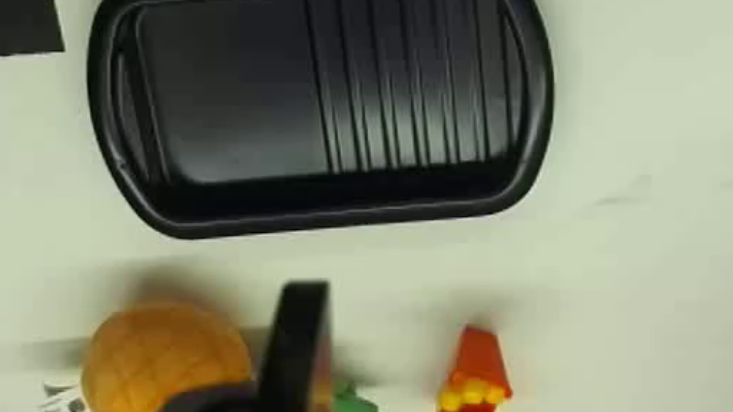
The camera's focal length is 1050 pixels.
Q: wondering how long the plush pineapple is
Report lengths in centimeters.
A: 9.6 centimeters
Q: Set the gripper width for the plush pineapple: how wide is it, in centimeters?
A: 6.3 centimeters
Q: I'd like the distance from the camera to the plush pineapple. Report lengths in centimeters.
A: 60.5 centimeters
